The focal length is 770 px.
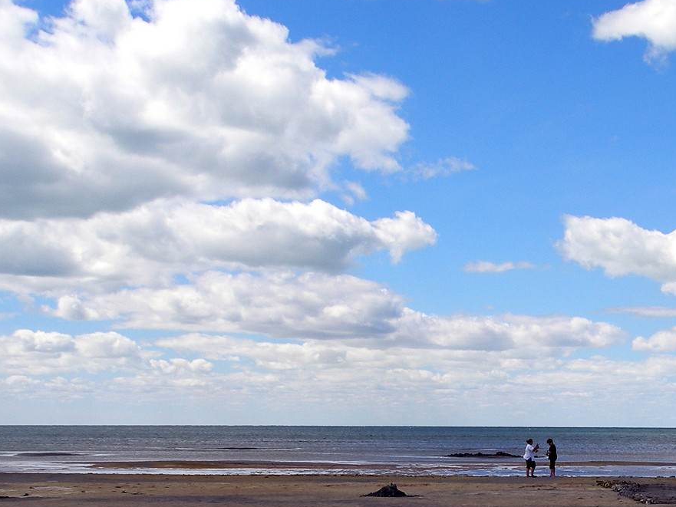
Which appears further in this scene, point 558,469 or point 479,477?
point 558,469

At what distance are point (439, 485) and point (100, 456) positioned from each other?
4400cm

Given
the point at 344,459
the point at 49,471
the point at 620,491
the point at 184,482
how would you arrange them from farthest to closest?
the point at 344,459 → the point at 49,471 → the point at 184,482 → the point at 620,491

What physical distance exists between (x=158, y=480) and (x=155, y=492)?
7.26 meters

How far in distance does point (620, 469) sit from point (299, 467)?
21.4 meters

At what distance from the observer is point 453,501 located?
2759 cm

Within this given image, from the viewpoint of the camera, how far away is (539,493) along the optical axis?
2972 centimetres

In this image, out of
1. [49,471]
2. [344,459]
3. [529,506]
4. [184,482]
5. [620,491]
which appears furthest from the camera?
[344,459]

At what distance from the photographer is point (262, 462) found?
197 feet

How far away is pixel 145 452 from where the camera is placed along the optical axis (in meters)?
80.1

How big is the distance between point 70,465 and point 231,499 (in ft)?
95.5

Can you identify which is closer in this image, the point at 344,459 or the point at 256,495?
the point at 256,495

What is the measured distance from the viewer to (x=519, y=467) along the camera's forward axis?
53015mm

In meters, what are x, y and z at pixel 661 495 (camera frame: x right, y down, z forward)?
(12.36, 9.27, 28.88)

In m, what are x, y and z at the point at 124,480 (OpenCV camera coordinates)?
(-10.47, 11.19, 37.95)

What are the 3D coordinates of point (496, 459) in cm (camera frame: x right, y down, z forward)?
(1339, 1743, 6419)

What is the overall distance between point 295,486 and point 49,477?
14.8 metres

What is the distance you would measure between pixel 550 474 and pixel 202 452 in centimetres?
4580

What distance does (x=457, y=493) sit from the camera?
99.8 ft

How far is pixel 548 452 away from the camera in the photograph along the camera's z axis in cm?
4082

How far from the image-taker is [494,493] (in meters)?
30.2

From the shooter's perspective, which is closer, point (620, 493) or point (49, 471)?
point (620, 493)

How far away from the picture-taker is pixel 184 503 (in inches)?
1075
